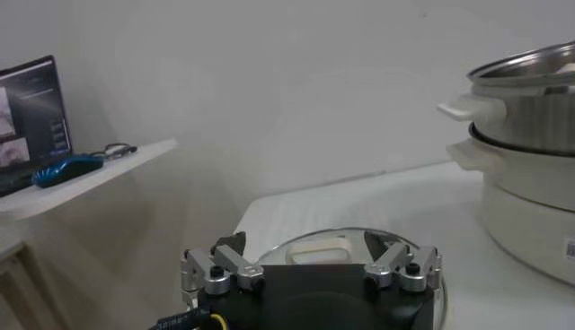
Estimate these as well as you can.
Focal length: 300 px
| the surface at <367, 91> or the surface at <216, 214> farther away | the surface at <216, 214> |
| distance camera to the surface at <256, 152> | 0.75 meters |
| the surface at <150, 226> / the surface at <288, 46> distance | 0.64 meters |
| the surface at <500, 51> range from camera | 0.60 meters |
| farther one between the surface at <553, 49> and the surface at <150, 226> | the surface at <150, 226> |
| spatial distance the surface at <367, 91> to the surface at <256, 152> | 0.30 meters |
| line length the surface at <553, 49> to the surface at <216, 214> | 0.77 meters |
